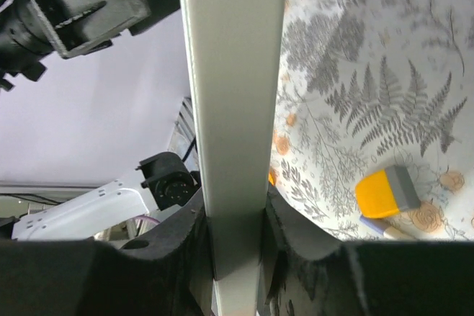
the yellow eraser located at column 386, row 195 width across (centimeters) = 5.5
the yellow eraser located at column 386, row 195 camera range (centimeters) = 29.1
